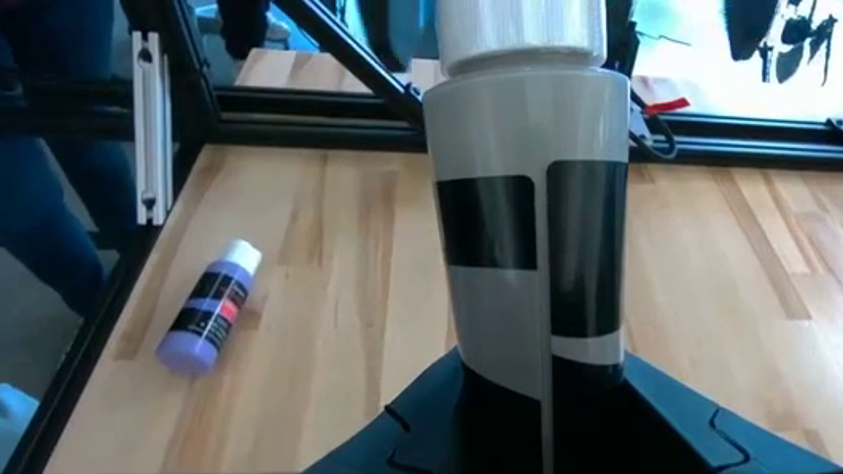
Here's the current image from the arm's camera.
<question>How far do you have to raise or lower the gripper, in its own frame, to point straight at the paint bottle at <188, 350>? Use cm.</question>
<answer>10 centimetres down</answer>
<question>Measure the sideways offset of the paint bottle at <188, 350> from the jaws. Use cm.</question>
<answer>20 centimetres to the left</answer>
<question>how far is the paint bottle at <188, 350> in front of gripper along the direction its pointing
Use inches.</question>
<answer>7 inches</answer>
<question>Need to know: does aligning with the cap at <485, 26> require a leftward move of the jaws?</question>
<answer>yep</answer>
